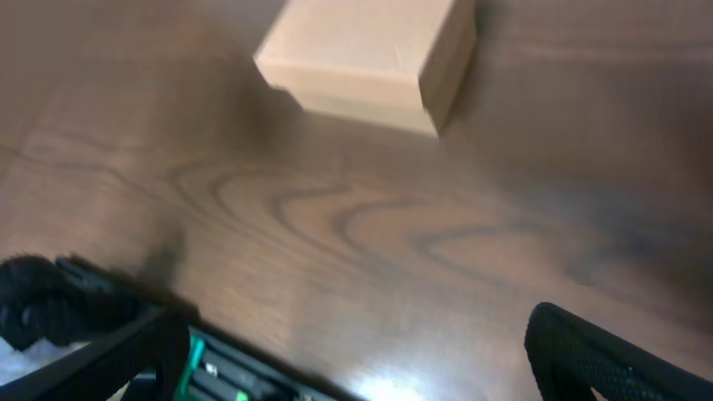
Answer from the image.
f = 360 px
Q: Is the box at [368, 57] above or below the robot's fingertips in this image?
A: Above.
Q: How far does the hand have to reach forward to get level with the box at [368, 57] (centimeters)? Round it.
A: 29 cm.
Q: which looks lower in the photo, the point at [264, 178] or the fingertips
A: The fingertips.
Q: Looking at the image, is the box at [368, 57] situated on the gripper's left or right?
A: Right.
